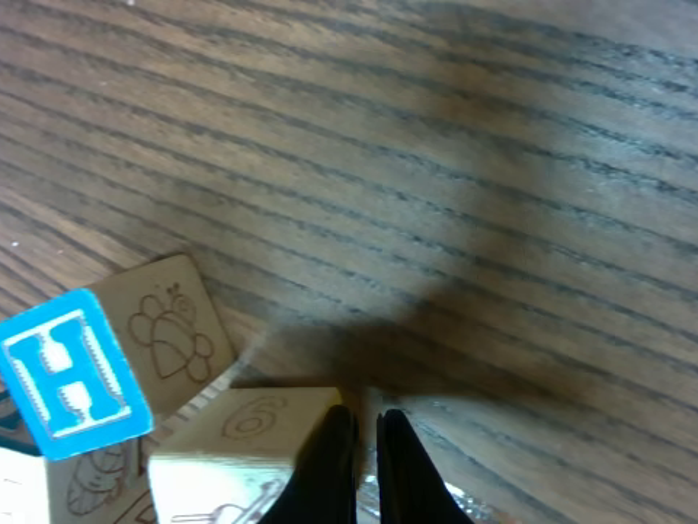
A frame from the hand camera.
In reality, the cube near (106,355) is 0.03 meters wide.
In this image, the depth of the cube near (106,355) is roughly 0.09 meters.
